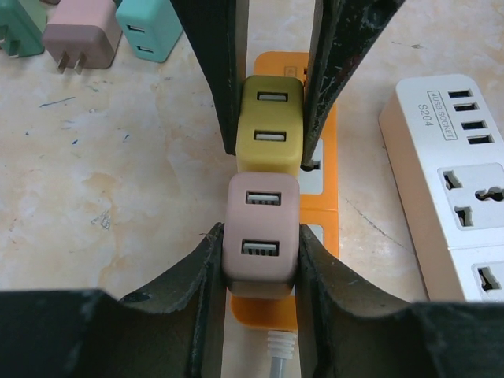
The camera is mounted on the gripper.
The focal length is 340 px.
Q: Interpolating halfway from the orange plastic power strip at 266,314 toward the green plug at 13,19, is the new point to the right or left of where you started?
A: left
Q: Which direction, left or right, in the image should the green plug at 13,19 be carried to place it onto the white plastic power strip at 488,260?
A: right
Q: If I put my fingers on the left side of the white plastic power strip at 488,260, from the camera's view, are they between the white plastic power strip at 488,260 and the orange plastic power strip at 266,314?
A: yes
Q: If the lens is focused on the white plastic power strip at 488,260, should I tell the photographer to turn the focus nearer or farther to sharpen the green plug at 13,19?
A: farther
